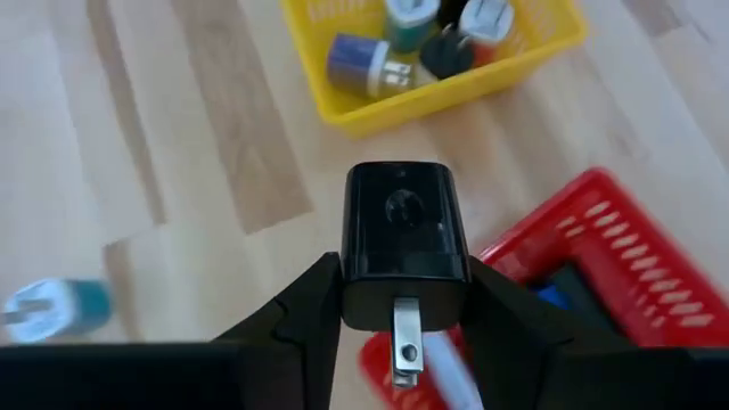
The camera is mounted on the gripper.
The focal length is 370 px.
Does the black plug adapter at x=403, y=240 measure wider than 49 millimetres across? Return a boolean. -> False
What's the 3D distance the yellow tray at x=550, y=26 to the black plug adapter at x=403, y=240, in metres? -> 0.201
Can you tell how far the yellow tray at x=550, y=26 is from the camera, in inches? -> 8.6
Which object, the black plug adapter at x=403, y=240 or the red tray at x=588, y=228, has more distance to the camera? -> red tray
